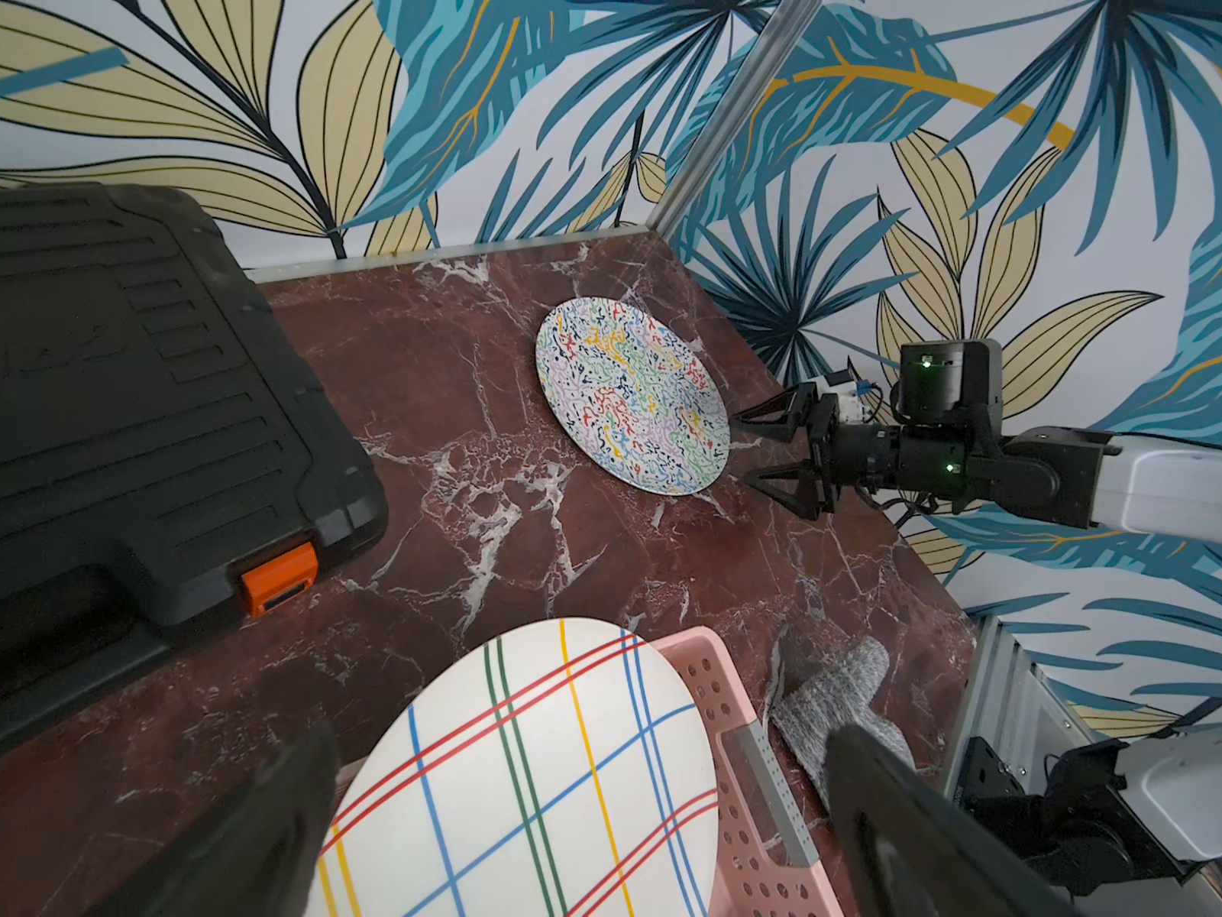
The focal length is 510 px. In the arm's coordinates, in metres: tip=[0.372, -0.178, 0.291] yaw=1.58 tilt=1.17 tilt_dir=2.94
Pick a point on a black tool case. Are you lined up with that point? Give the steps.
Black tool case: at (102, 453)
Spot straight below the gripper: (382, 824)
Gap right in the image: about -0.167 m
Gap up in the image: about 0.140 m
Image right, in the arm's axes = (cos(yaw), sin(yaw)) = (cos(1.58), sin(1.58)) = (-0.009, 1.000)
Image up, in the arm's axes = (-sin(yaw), cos(yaw)) = (-1.000, -0.009)
Move = gap right * image right + gap up * image up = -0.167 * (-0.009, 1.000) + 0.140 * (-1.000, -0.009) = (-0.138, -0.168) m
New position = tip + move = (0.372, -0.178) + (-0.138, -0.168) = (0.234, -0.346) m
Distance to move = sqrt((-0.138)^2 + (-0.168)^2) = 0.217 m
Lined up (within 0.02 m)? 0.217 >= 0.02, so no
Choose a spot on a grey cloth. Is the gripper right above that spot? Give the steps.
Grey cloth: at (831, 698)
Spot straight below the gripper: (382, 824)
Gap right in the image: about 0.353 m
Gap up in the image: about 0.094 m
Image right, in the arm's axes = (cos(yaw), sin(yaw)) = (cos(1.58), sin(1.58)) = (-0.009, 1.000)
Image up, in the arm's axes = (-sin(yaw), cos(yaw)) = (-1.000, -0.009)
Move = gap right * image right + gap up * image up = 0.353 * (-0.009, 1.000) + 0.094 * (-1.000, -0.009) = (-0.097, 0.352) m
New position = tip + move = (0.372, -0.178) + (-0.097, 0.352) = (0.275, 0.174) m
Distance to move = sqrt((-0.097)^2 + 0.352^2) = 0.365 m
Lined up (within 0.02 m)? 0.365 >= 0.02, so no
